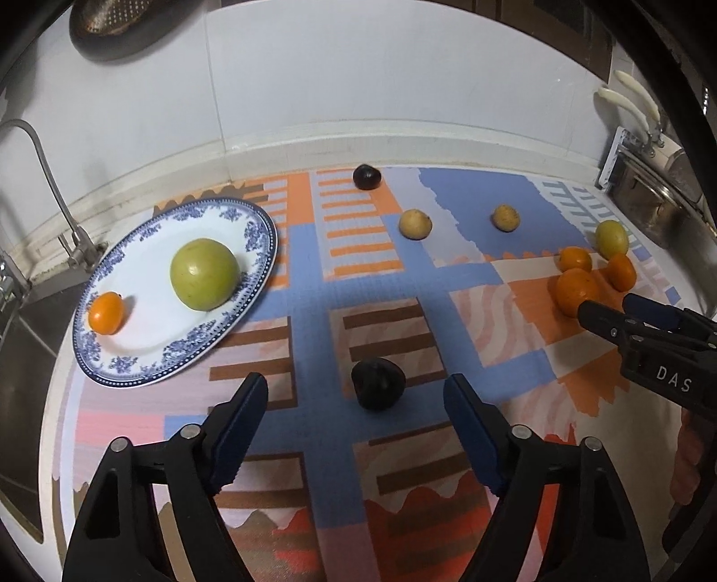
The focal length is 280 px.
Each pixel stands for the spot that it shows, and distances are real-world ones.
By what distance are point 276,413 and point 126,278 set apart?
0.679 ft

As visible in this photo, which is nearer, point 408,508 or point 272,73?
point 408,508

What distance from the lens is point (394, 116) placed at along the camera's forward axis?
295 mm

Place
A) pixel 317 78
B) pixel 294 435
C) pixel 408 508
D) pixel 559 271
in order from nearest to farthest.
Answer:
pixel 408 508 → pixel 294 435 → pixel 559 271 → pixel 317 78

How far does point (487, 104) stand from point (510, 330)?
33.8 centimetres

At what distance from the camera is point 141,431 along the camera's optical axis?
0.387ft

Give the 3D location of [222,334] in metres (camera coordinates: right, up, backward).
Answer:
(-0.079, -0.018, -0.150)

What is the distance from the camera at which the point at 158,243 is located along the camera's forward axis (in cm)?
22.7

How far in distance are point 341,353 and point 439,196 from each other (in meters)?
0.21

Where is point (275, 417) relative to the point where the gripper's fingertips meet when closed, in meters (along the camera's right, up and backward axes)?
(-0.042, -0.025, -0.002)

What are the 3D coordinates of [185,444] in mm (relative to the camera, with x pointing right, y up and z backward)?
(-49, -41, -61)

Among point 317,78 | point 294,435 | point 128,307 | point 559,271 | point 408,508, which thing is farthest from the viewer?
point 317,78

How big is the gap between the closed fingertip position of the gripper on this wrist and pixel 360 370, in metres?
0.004

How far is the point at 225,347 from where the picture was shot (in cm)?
15.9

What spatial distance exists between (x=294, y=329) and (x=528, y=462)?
14.5 centimetres

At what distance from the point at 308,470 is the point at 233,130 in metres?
0.36

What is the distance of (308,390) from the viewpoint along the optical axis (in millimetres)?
143

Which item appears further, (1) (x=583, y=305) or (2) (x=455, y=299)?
(2) (x=455, y=299)

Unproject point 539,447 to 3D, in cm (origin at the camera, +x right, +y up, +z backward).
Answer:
(5.5, -4.3, -6.0)

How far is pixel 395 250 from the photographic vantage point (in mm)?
216

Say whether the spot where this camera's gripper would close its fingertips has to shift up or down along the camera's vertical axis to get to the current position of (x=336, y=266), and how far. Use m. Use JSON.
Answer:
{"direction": "up", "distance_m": 0.063}

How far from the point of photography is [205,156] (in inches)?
10.98

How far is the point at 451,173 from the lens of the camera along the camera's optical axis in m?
0.31

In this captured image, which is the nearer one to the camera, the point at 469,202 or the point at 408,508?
the point at 408,508

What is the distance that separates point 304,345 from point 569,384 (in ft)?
0.58

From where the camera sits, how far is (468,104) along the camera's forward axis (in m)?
0.28

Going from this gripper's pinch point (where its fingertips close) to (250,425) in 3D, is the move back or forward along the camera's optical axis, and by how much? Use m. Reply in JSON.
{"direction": "back", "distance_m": 0.042}
